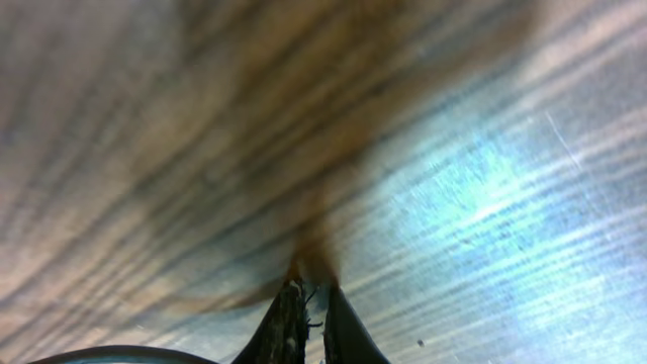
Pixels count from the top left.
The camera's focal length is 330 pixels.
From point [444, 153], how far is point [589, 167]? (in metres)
0.033 metres.
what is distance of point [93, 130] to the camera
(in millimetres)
72 millimetres.
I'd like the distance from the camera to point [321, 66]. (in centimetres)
6.3 centimetres.
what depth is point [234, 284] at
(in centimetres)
9.7 centimetres.
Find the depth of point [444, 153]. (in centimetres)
7.2 centimetres.
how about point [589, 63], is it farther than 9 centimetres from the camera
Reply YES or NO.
NO.
